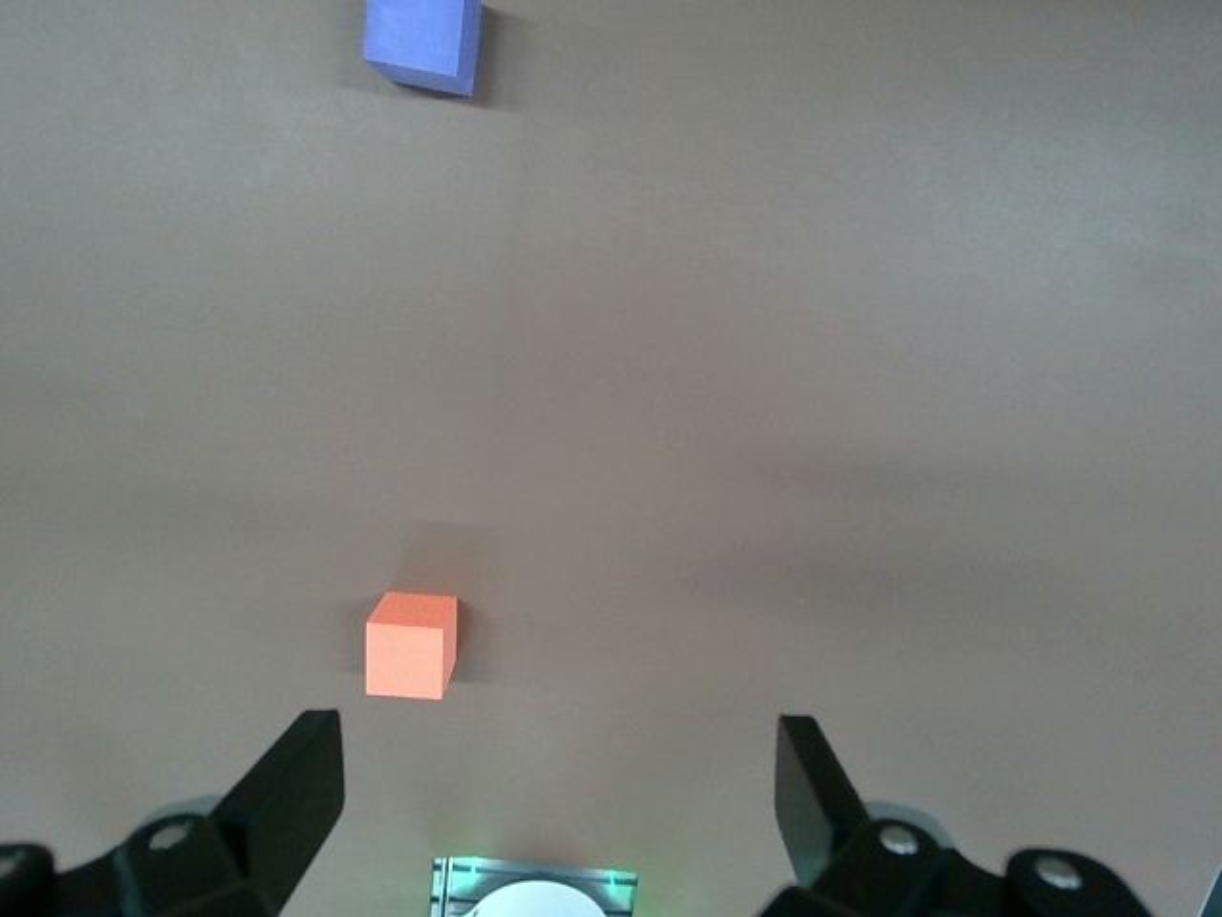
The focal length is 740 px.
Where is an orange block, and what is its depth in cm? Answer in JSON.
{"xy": [411, 644], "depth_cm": 57.1}
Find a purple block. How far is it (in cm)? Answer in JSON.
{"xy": [424, 42], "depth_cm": 46.1}
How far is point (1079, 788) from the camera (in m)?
0.693
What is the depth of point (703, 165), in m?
0.541
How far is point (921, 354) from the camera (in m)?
0.582
